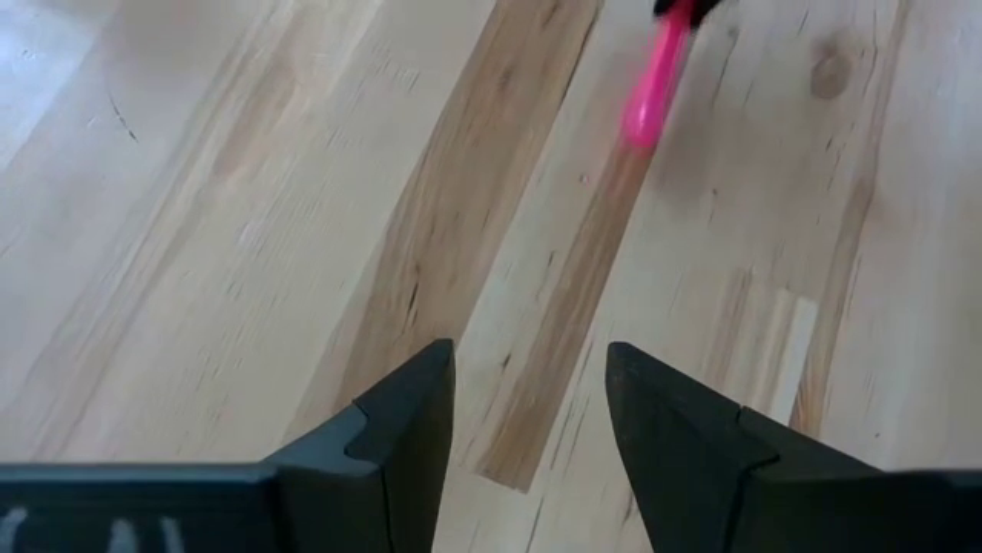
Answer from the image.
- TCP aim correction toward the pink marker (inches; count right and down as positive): [2.1, -2.0]
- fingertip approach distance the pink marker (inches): 4.8
